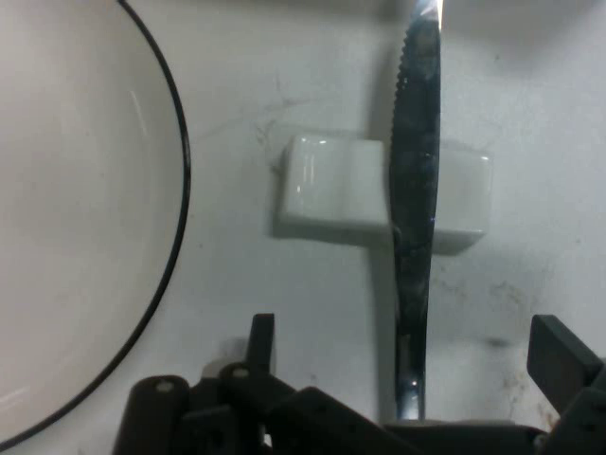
Prompt: quick q: the table knife at pixel [417, 238] under 7.9 cm from the cam? True or false?
Response: False

Prompt: From this vantage point, how far off is the spot at pixel [181, 116] (centimeters)?
Response: 19.9 cm

Prompt: Quick one: depth of the spot at pixel [85, 227] (centimeters)?
Response: 20.6 cm

Prompt: At what distance from the camera does the spot at pixel [542, 416] appear (centimeters)?
Response: 20.0 cm

Prompt: Is it the spot at pixel [383, 132] or the spot at pixel [101, 376] that's closer to the camera?
Response: The spot at pixel [101, 376]

Prompt: depth of the spot at pixel [386, 78]
Give it in centimeters.
Response: 22.1 cm

